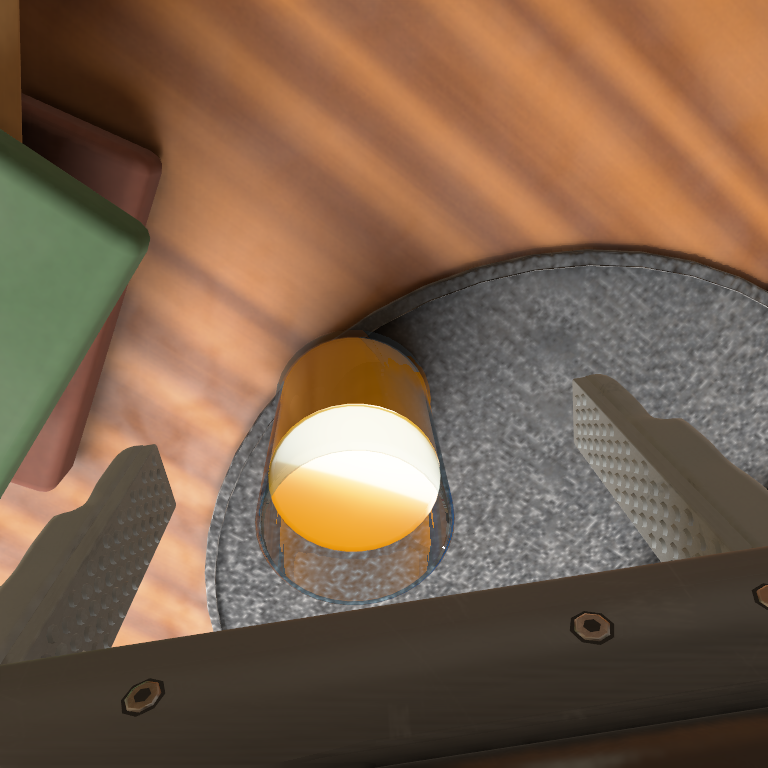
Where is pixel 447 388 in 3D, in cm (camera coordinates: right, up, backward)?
(3.8, -0.3, -36.3)

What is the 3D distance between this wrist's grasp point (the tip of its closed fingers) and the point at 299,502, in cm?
13.1

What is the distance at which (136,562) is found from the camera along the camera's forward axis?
5.37 inches

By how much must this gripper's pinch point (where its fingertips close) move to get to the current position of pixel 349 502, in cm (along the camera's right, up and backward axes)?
(-1.2, -4.0, -12.2)

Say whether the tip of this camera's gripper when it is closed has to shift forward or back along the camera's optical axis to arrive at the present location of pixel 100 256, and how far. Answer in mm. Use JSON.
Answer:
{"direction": "forward", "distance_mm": 47}

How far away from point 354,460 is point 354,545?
0.048 meters

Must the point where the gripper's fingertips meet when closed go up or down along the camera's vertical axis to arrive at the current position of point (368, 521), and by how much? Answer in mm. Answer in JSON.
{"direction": "down", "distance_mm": 50}

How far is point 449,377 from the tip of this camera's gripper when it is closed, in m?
0.203

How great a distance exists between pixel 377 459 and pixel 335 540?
0.049 meters

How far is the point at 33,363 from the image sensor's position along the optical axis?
0.224 metres

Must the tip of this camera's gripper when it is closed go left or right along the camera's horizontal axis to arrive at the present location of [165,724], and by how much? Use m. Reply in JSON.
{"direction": "left", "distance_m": 0.019}

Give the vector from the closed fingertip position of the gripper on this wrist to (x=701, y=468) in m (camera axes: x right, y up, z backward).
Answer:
(0.063, 0.000, 0.051)

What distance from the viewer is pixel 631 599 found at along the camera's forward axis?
70mm

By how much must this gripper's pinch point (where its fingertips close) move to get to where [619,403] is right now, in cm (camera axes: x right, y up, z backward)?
(5.9, 1.1, 2.2)

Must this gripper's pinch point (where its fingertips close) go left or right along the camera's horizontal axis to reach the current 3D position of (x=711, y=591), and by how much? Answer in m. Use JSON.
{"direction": "right", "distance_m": 0.041}

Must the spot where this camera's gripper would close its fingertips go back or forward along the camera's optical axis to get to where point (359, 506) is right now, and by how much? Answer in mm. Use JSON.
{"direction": "forward", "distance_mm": 123}

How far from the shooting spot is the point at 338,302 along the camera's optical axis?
343 millimetres

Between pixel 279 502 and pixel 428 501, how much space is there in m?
0.070

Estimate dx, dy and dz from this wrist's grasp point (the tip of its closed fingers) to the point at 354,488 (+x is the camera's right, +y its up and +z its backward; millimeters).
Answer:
(-10, -33, -119)

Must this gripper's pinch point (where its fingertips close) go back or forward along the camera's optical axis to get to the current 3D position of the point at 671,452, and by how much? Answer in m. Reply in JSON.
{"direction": "back", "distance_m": 0.045}
